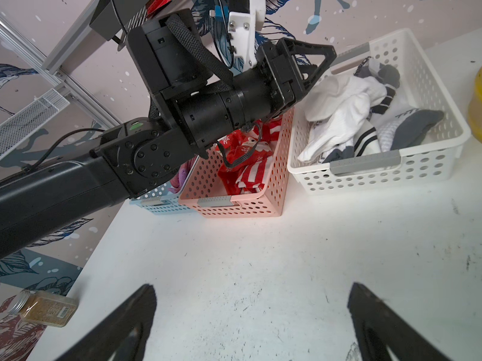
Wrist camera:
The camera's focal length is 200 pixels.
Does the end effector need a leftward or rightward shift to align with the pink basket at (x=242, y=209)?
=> Left
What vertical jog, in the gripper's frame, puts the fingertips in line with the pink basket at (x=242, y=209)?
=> Down: 13.0cm
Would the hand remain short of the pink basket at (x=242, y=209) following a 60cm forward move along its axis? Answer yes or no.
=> No
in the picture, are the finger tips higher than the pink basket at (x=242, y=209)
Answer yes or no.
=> No
